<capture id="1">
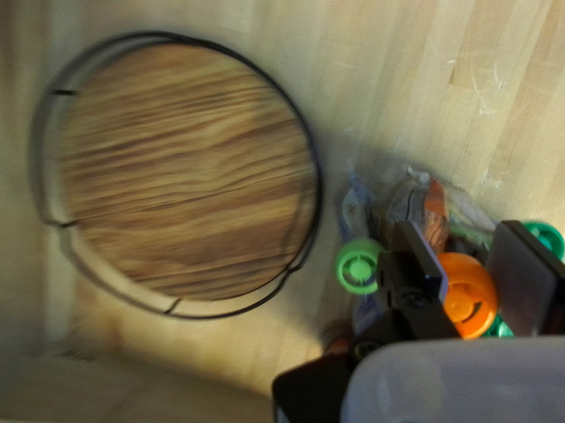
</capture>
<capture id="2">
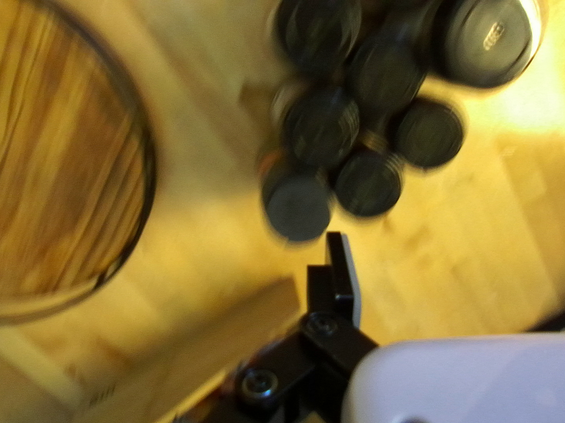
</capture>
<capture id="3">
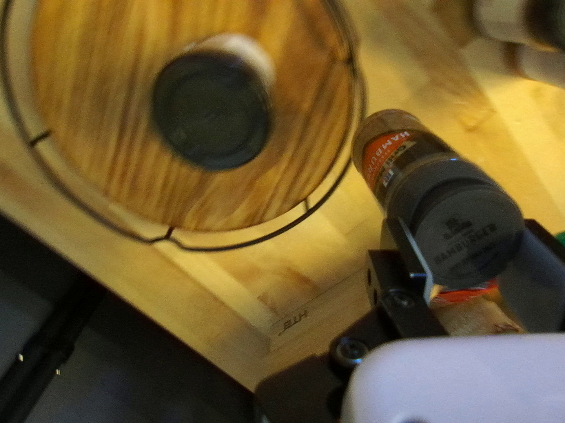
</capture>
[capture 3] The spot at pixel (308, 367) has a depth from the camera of 10.2 cm.
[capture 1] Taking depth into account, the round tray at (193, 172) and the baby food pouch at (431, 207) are 21.9 cm apart.
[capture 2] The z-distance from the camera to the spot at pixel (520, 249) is 40.9 cm.
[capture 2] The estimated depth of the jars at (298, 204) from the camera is 24.4 cm.
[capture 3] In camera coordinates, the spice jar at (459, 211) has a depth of 14.6 cm.
